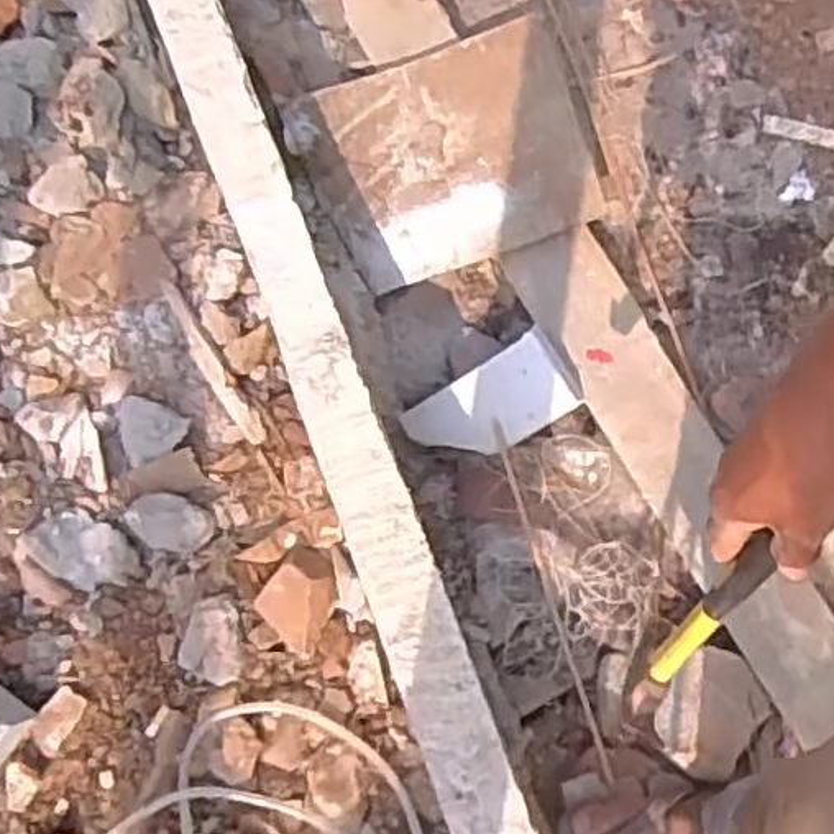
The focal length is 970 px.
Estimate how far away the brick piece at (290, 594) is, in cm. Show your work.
Endpoints: (329, 554), (274, 633)
Real size ≈ 10.0 cm
Size in pixels = √((329 - 274)² + (633 - 554)²) = 96 px
Depth = focal length × real size / size in pixels = 970 × 10.0 / 96 = 101.0 cm
